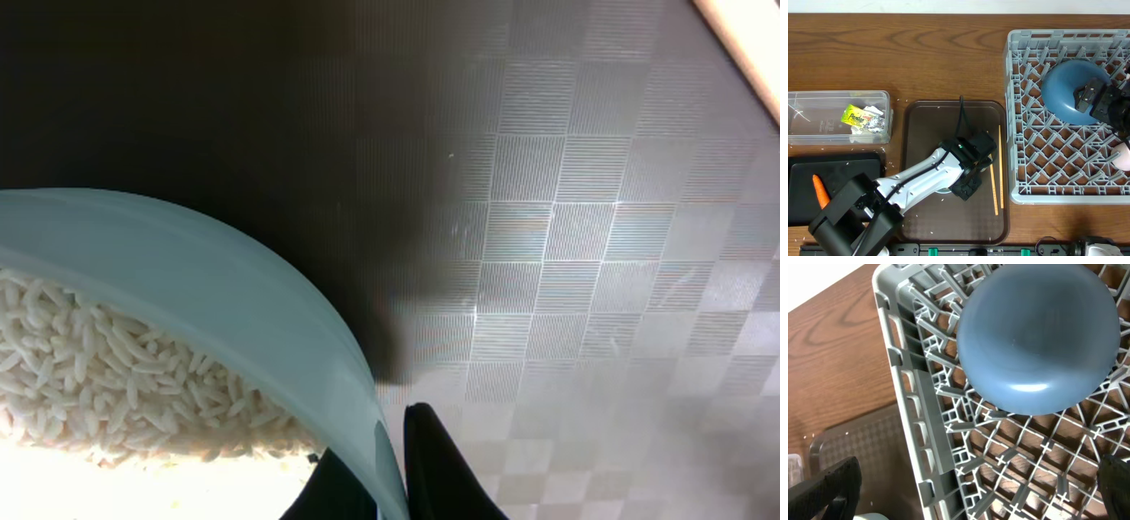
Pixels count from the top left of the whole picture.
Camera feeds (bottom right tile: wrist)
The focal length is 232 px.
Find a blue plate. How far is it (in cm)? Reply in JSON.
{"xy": [1036, 335], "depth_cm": 24.4}
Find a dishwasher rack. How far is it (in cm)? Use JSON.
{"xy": [909, 406], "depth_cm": 32.6}
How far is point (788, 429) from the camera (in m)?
0.525
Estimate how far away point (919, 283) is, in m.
0.398
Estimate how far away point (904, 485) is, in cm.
40.2
